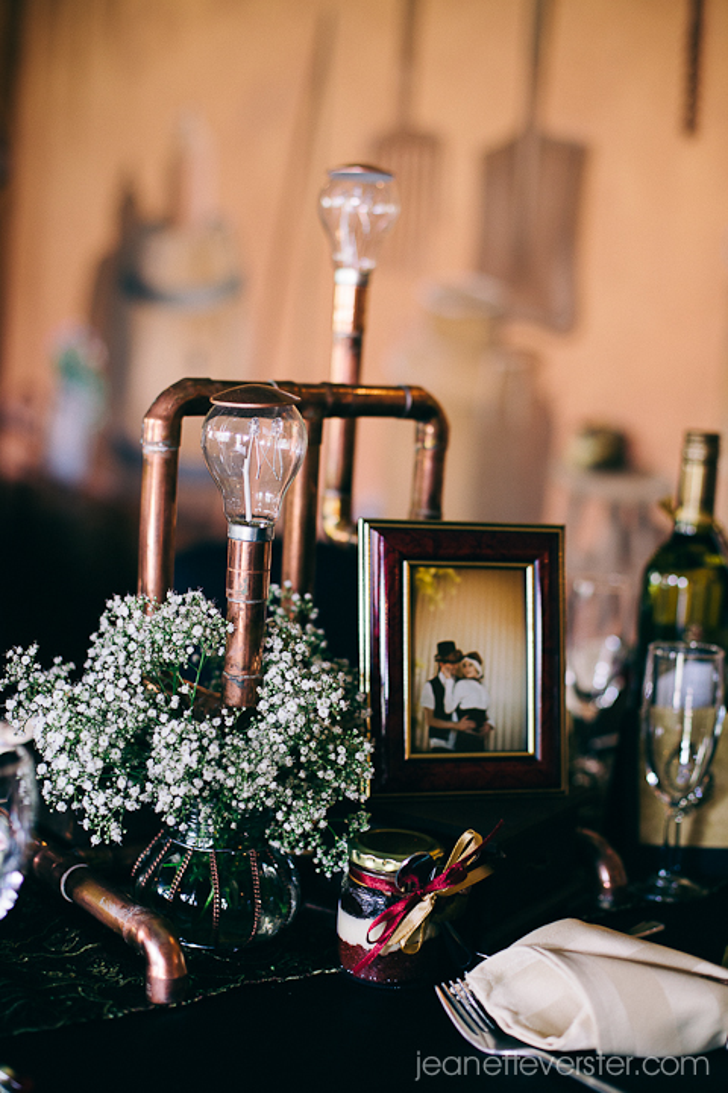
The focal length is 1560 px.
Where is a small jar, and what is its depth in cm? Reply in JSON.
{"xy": [379, 897], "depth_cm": 101.3}
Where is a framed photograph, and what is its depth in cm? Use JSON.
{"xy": [463, 656], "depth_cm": 116.6}
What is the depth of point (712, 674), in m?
1.21
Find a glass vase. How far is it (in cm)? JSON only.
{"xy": [219, 885], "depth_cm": 102.4}
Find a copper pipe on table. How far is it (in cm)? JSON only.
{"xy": [305, 481], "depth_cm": 121.5}
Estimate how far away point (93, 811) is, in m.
1.02
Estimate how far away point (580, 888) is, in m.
1.19
